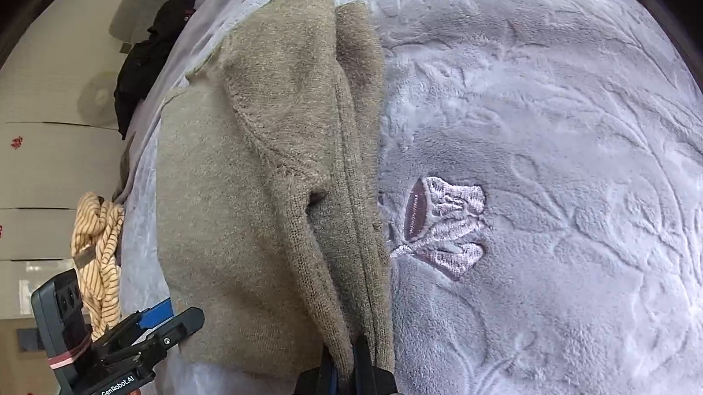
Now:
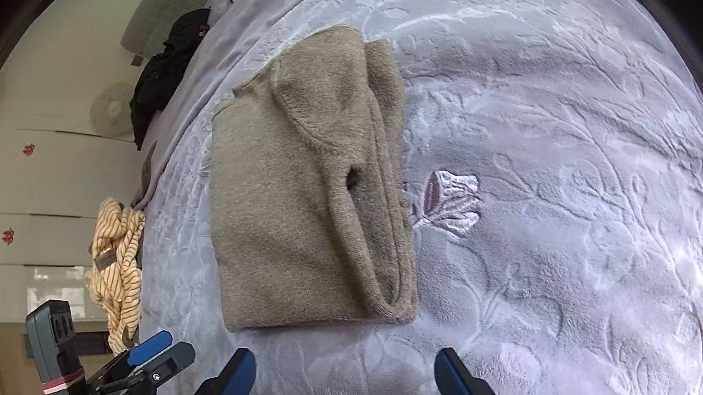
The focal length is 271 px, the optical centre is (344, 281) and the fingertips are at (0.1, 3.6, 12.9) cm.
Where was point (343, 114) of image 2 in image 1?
[297, 100]
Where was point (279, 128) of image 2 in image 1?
[223, 122]
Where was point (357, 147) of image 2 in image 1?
[317, 155]
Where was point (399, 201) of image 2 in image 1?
[374, 226]
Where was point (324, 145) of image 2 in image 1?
[269, 153]
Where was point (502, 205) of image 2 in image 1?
[520, 237]
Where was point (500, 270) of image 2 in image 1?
[505, 339]
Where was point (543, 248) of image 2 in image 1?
[575, 314]
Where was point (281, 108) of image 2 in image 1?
[226, 97]
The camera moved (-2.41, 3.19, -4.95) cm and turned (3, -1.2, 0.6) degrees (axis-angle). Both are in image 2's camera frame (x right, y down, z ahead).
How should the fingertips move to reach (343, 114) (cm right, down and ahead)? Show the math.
Same point in image 1: (297, 100)
Lens distortion: too large to triangulate
Depth by eye ≈ 16.5 cm
Right of the camera ≈ -0.1 cm
Down from the camera ≈ -11.8 cm
Offset = (right, down, depth) - fingertips = (-0.1, -11.8, 16.5) - (0.1, 3.6, 12.9) = (-0.2, -15.4, 3.6) cm
Between the fingers? no
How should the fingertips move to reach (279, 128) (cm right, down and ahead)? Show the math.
Same point in image 1: (223, 122)
Lens distortion: too large to triangulate
Depth by eye ≈ 20.0 cm
Right of the camera ≈ -5.5 cm
Down from the camera ≈ -13.0 cm
Offset = (right, down, depth) - fingertips = (-5.5, -13.0, 20.0) - (0.1, 3.6, 12.9) = (-5.6, -16.6, 7.1) cm
Between the fingers? no
